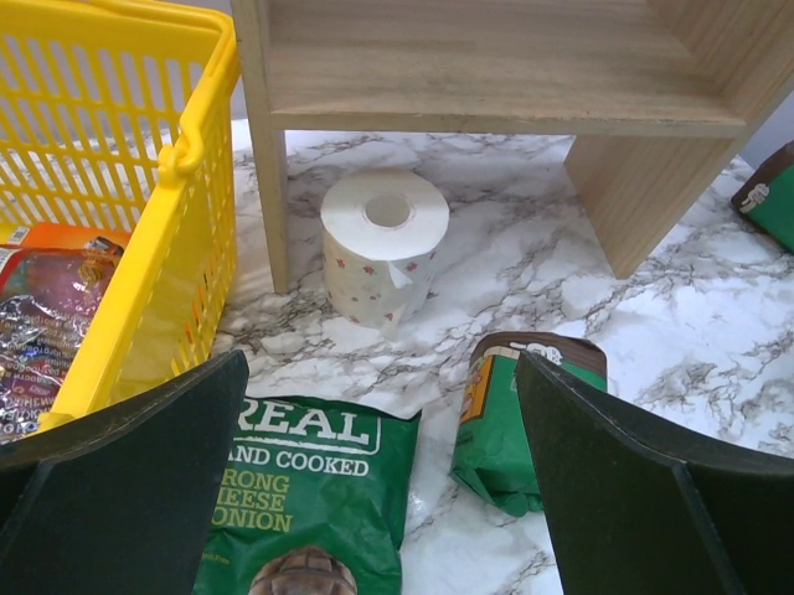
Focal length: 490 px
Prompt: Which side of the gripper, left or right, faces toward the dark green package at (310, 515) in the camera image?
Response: left

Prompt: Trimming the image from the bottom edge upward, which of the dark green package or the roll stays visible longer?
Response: the roll

